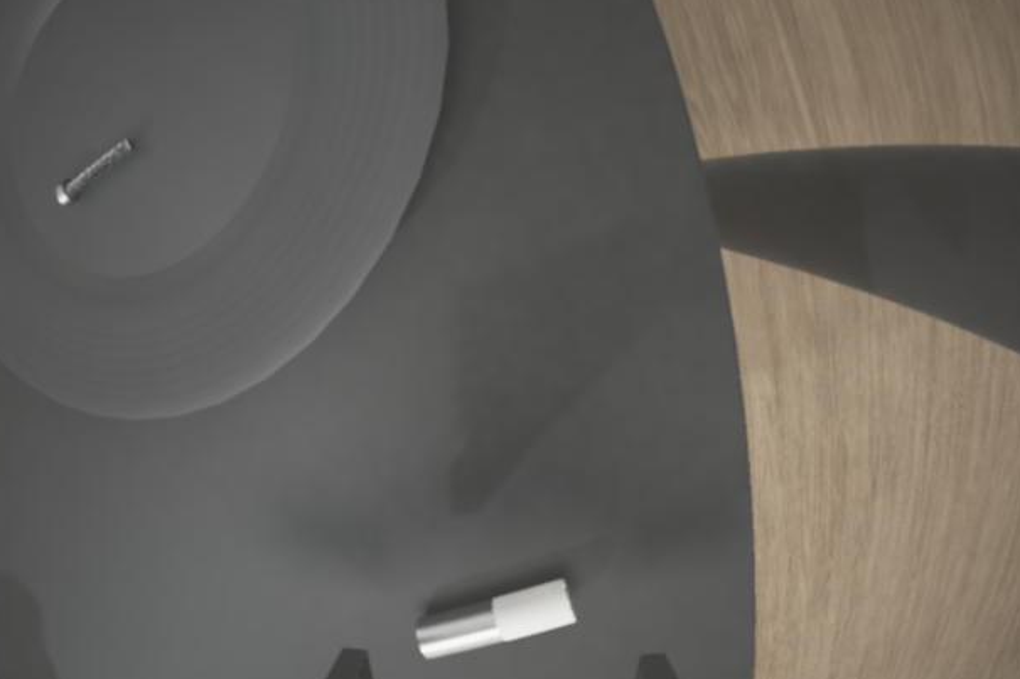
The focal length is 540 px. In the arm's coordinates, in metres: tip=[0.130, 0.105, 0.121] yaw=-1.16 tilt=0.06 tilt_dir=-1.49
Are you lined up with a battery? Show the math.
Battery: pixel (496, 620)
Going straight down, the gripper lands at: (500, 622)
Offset right in the picture ≈ -0.002 m
Offset up in the picture ≈ 0.001 m
Picture right, in the arm's axes = (cos(yaw), sin(yaw)) = (cos(-1.16), sin(-1.16)) = (0.399, -0.917)
Picture up, in the arm's axes = (-sin(yaw), cos(yaw)) = (0.917, 0.399)
Move = offset right · picture right + offset up · picture up = -0.002 · (0.399, -0.917) + 0.001 · (0.917, 0.399) = (0.000, 0.002) m
Goal = tip + move = (0.130, 0.105) + (0.000, 0.002) = (0.130, 0.107) m
Length of the move = √(0.000² + 0.002²) = 0.002 m
Lined up (within 0.02 m)? 0.002 < 0.02, so yes
